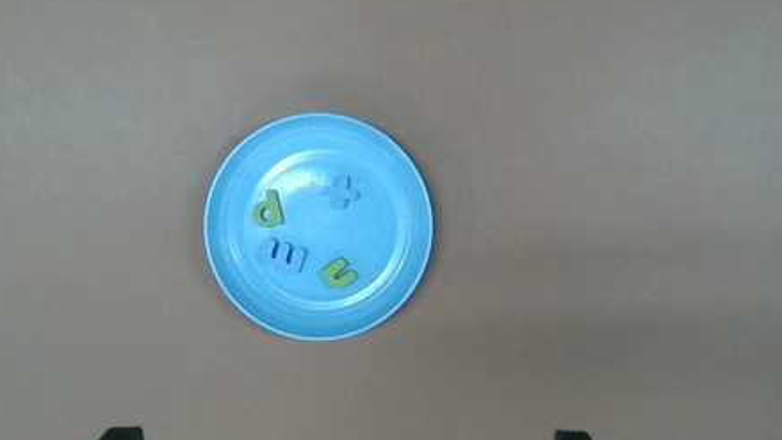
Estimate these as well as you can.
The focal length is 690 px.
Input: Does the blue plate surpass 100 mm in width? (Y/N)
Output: Y
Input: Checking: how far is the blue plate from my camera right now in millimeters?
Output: 626
